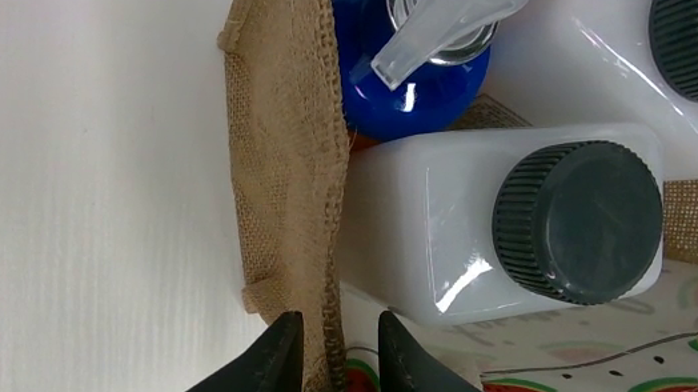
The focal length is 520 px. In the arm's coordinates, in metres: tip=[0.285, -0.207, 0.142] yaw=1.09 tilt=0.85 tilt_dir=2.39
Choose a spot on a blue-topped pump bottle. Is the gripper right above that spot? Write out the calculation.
Blue-topped pump bottle: at (420, 4)
Going straight down, the gripper lands at: (336, 325)
Error right in the picture ≈ 0.003 m
Error up in the picture ≈ 0.070 m
Picture right, in the arm's axes = (cos(yaw), sin(yaw)) = (cos(1.09), sin(1.09)) = (0.462, 0.887)
Picture up, in the arm's axes = (-sin(yaw), cos(yaw)) = (-0.887, 0.462)
Move = error right × picture right + error up × picture up = 0.003 × (0.462, 0.887) + 0.070 × (-0.887, 0.462) = (-0.061, 0.035) m
Goal = tip + move = (0.285, -0.207) + (-0.061, 0.035) = (0.224, -0.172) m
Distance to move = √((-0.061)² + 0.035²) = 0.070 m
Lined up (within 0.02 m)? 0.070 ≥ 0.02, so no
